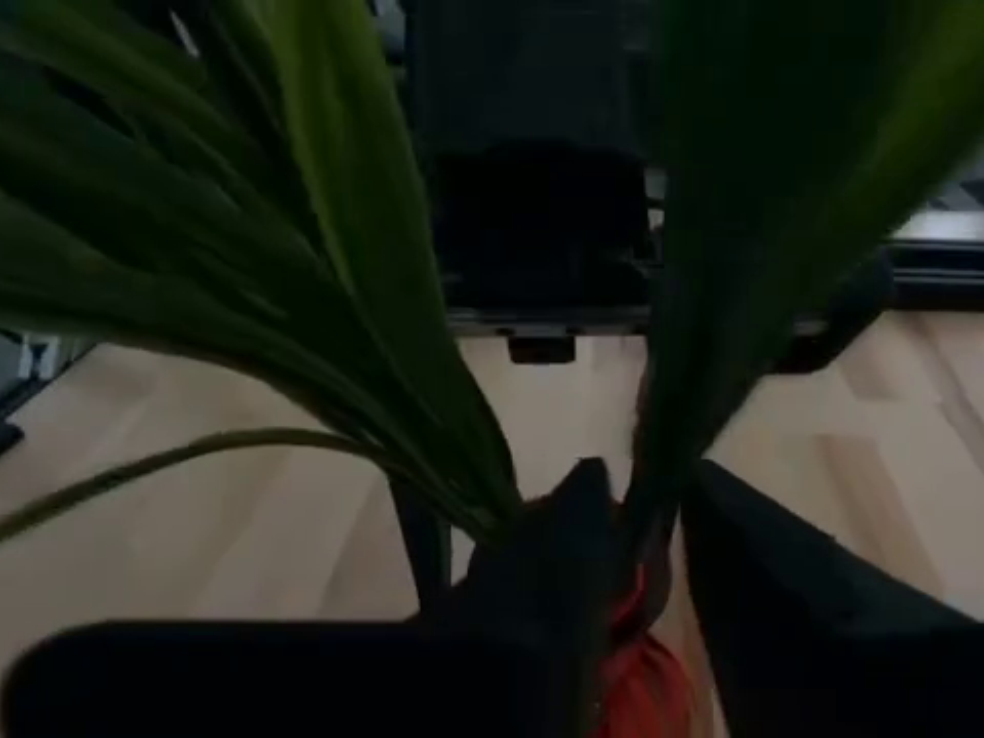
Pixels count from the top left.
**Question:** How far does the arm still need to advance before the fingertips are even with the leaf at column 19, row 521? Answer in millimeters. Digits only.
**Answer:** 130

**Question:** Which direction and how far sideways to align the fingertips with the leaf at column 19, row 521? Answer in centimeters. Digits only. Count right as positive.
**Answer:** -23.9

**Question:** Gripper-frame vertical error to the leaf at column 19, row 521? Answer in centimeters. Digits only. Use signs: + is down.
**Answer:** 9.4

